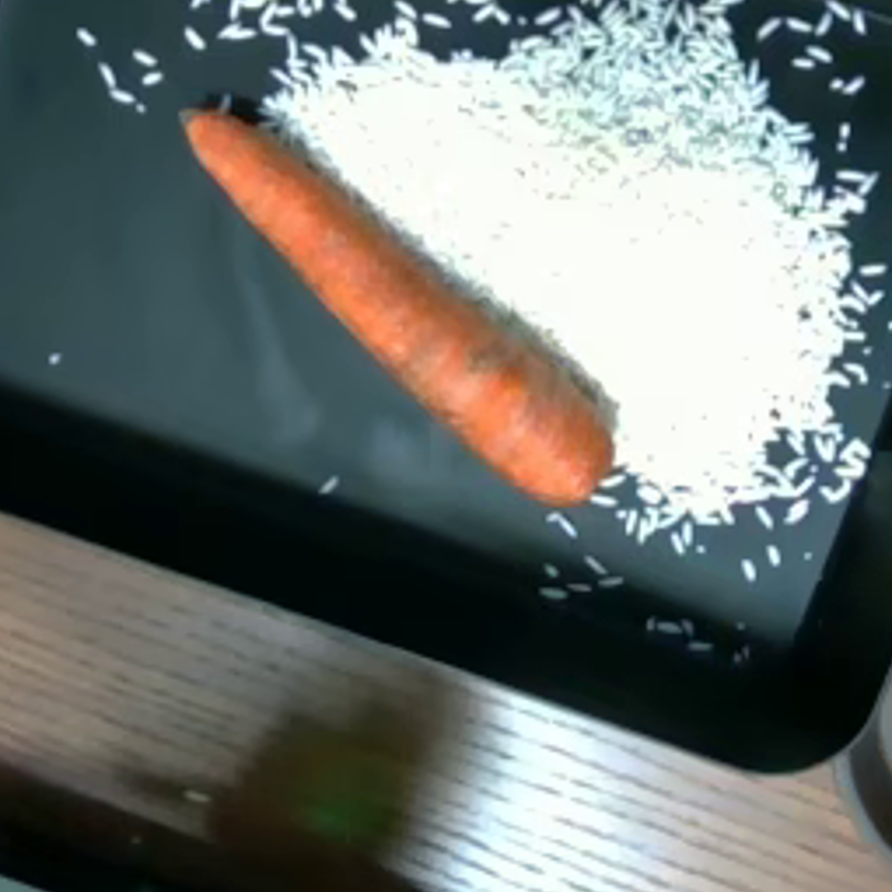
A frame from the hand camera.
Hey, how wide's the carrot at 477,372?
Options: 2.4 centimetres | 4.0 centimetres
2.4 centimetres
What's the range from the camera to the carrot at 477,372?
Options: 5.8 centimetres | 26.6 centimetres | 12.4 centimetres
26.6 centimetres
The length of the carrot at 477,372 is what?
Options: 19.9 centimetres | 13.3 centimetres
13.3 centimetres
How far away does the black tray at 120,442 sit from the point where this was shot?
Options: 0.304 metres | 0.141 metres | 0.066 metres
0.304 metres
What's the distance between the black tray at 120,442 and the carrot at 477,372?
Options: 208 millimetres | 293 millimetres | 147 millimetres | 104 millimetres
104 millimetres
